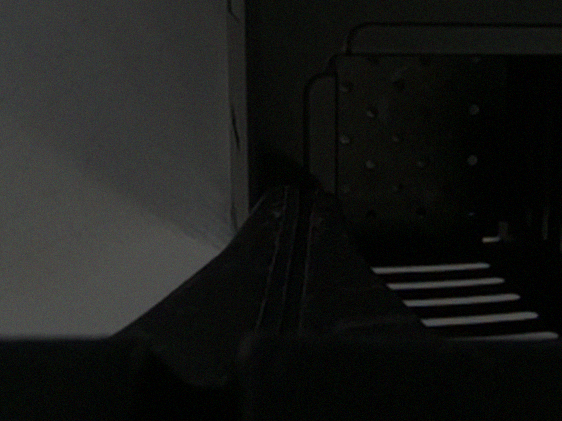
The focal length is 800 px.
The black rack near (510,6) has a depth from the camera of 14.5 centimeters.
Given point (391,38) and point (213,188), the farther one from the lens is point (213,188).
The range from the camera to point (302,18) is 14.2 centimeters.
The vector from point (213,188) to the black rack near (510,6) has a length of 15.9 centimeters.
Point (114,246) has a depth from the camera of 28.8 centimeters.
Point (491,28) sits 14.5 centimeters from the camera.
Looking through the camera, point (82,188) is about 28.2 centimeters away.
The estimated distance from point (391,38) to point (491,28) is 2.0 centimeters.
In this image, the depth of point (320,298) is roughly 9.4 centimeters.
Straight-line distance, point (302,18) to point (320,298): 6.6 centimeters.
